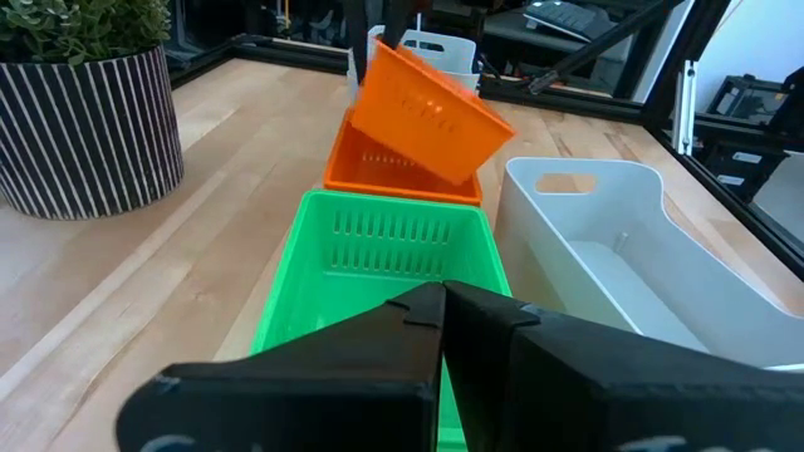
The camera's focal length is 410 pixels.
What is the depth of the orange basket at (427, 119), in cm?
33.2
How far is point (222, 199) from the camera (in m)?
0.370
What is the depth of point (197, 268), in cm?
29.7
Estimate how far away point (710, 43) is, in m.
0.606
